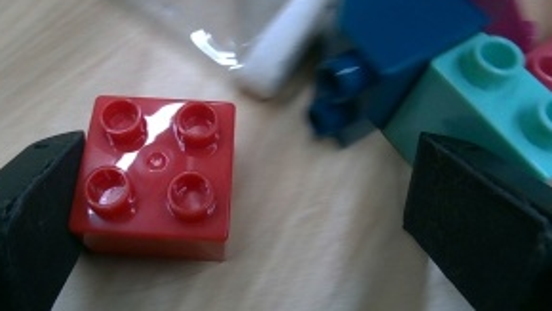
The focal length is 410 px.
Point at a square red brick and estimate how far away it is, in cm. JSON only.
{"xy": [157, 176], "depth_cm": 8.2}
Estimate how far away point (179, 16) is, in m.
0.126
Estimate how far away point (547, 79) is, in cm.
9.4
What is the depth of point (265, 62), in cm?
10.8
